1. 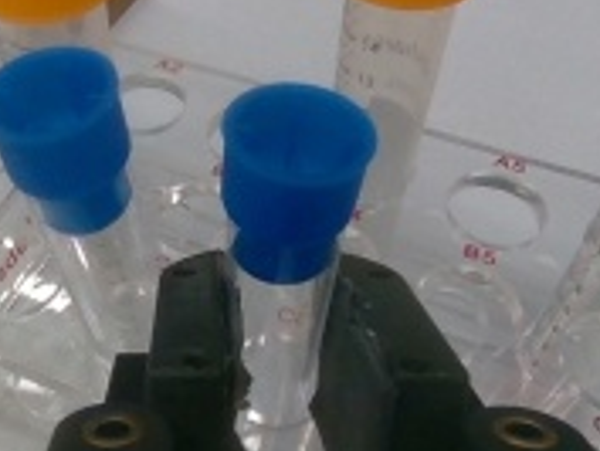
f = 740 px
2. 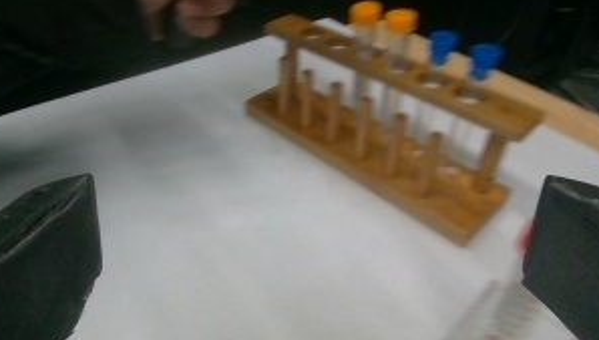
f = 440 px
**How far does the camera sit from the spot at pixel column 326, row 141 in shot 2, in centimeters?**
Approximately 38.6 cm.

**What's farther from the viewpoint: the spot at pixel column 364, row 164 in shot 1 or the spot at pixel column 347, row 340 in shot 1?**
The spot at pixel column 347, row 340 in shot 1.

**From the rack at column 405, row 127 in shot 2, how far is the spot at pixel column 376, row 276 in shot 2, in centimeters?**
Approximately 10.6 cm.

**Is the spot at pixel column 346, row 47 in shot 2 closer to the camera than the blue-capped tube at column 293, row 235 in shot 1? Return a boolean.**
False

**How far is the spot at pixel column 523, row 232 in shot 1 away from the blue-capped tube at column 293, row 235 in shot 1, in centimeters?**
Approximately 7.8 cm.

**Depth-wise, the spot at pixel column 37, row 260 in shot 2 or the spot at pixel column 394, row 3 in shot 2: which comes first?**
The spot at pixel column 37, row 260 in shot 2.

